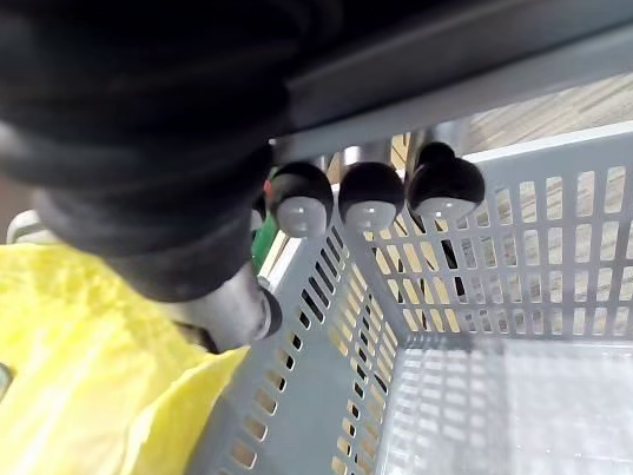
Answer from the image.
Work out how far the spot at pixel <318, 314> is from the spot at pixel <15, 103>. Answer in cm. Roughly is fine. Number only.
23
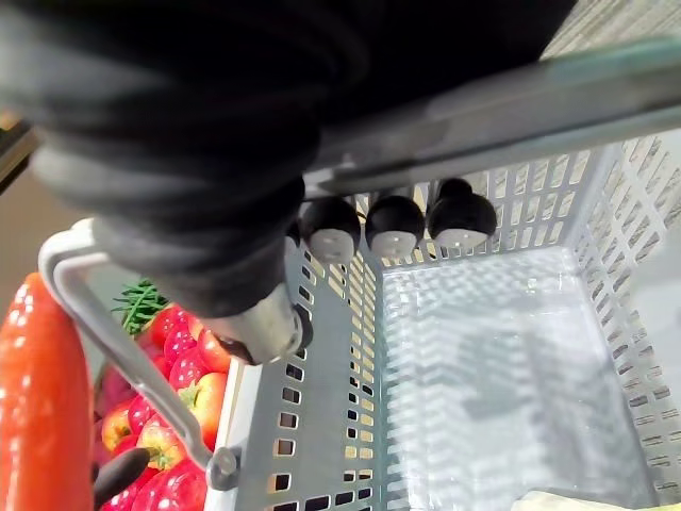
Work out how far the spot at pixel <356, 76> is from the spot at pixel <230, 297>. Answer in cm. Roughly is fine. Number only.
5
